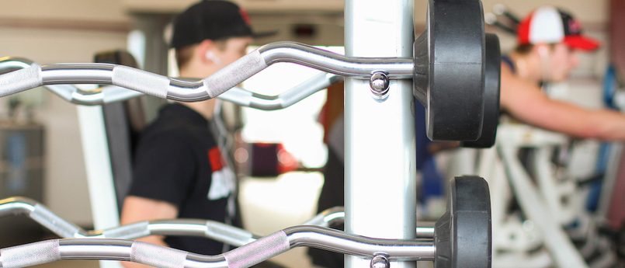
Please tell me the depth of the black weight plate @ 490,95 as seen from the camera. No need to be exact. ~4 feet
Is the textured grip sleeve @ 234,74 nearer the camera than the black t-shirt is? Answer yes or no. yes
For this image, determine the depth of pixel 35,75. No need to be exact. ~3 feet
If I drew a straight line from the black weight plate @ 490,95 to the black t-shirt @ 185,173, how long would it be? No need to be exact. ~4 feet
